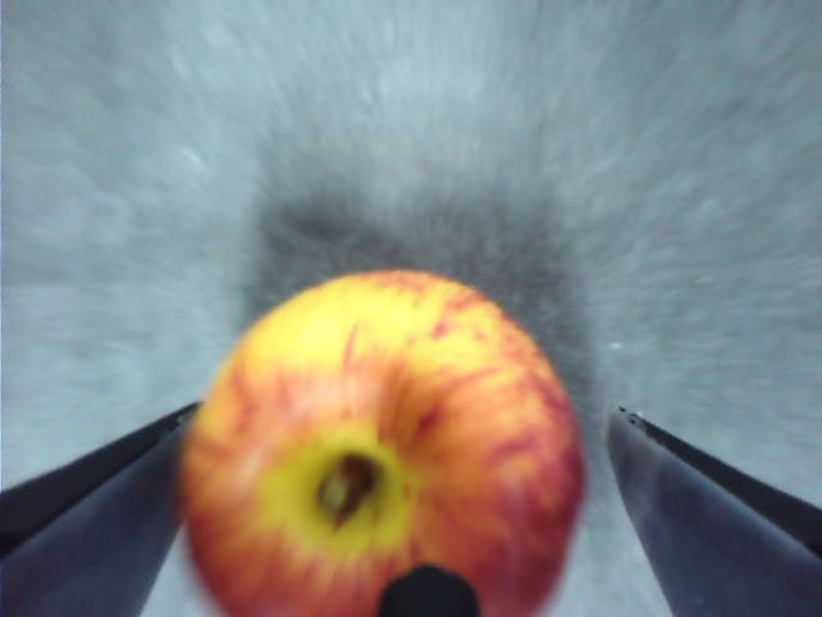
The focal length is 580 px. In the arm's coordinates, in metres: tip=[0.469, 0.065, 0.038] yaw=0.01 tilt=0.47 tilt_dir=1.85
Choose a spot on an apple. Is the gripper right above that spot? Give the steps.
Apple: pixel (382, 444)
Where the gripper would land: (420, 418)
Gap right in the image ≈ 0.000 m
Gap up in the image ≈ 0.001 m
Image right, in the arm's axes = (cos(yaw), sin(yaw)) = (cos(0.01), sin(0.01)) = (1.000, 0.010)
Image up, in the arm's axes = (-sin(yaw), cos(yaw)) = (-0.010, 1.000)
Move = gap right · image right + gap up · image up = 0.000 · (1.000, 0.010) + 0.001 · (-0.010, 1.000) = (0.000, 0.001) m
Target = tip + move = (0.469, 0.065) + (0.000, 0.001) = (0.469, 0.066) m
Length of the move = √(0.000² + 0.001²) = 0.001 m
Lined up (within 0.02 m)? 0.001 < 0.02, so yes
